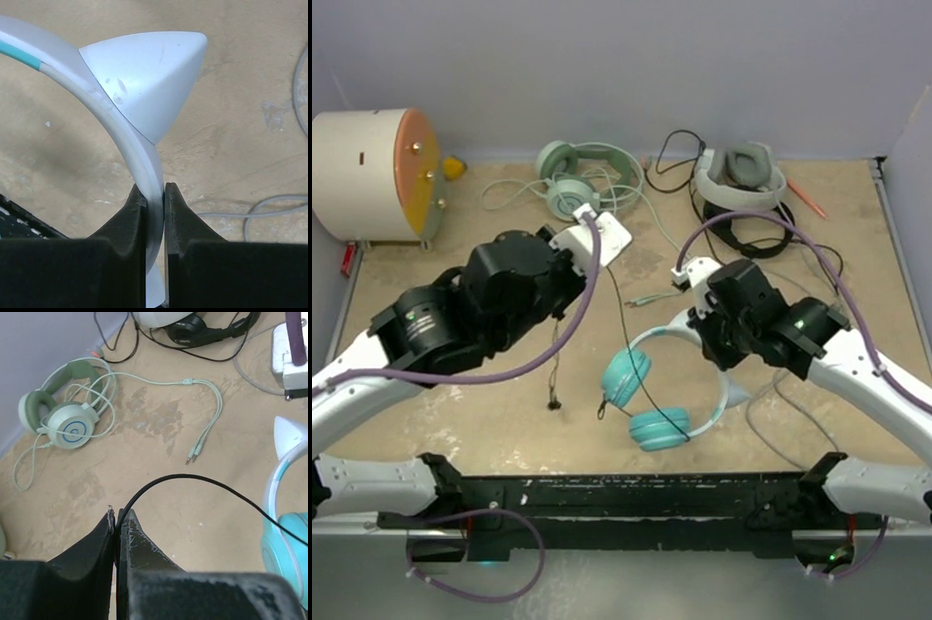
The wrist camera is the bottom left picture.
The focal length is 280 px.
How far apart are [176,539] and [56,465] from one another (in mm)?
321

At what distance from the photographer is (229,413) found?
1.681ft

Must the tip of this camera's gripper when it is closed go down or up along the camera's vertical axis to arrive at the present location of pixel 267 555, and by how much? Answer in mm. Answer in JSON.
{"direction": "down", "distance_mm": 63}

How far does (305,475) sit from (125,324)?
1.707ft

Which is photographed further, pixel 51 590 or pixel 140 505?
pixel 140 505

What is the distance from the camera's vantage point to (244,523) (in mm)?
451

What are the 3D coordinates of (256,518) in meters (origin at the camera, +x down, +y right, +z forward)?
(0.084, 0.162, 0.447)

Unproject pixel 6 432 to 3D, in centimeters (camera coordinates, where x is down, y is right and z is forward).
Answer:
(-8.6, -37.5, 67.7)

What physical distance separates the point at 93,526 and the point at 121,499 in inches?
3.02

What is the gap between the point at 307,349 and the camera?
0.573ft

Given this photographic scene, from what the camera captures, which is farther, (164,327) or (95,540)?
(164,327)

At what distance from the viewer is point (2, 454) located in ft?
2.255

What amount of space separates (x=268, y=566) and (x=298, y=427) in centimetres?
14.9

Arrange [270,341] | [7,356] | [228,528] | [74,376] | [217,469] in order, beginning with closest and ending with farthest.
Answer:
[228,528] → [217,469] → [270,341] → [7,356] → [74,376]

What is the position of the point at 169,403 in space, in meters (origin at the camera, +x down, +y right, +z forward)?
(-0.126, 0.029, 0.562)

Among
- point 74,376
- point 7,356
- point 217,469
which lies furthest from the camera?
point 74,376

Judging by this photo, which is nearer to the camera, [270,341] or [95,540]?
[95,540]

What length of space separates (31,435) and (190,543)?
1.530 feet

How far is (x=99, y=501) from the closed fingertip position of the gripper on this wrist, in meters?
0.417

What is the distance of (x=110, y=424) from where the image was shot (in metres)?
0.597

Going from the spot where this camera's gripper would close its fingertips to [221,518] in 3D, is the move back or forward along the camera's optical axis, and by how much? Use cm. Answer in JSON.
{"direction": "forward", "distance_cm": 31.7}

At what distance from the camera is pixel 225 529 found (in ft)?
1.500

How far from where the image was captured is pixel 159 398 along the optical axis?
1.881 feet

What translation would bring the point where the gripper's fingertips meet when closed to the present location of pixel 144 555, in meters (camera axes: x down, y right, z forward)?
(0.002, 0.014, -0.059)

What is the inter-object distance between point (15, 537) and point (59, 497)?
0.460 feet

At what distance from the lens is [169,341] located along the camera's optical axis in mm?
605

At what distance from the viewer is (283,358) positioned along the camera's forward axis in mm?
186
